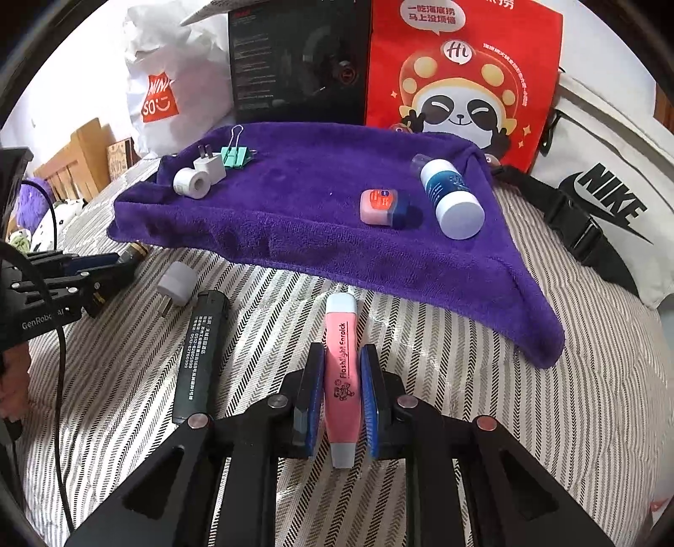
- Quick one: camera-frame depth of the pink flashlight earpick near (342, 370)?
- ~10.9 cm
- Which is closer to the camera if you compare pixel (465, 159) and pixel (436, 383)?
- pixel (436, 383)
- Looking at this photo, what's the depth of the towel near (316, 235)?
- ~13.4 cm
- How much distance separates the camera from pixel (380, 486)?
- ~8.5 cm
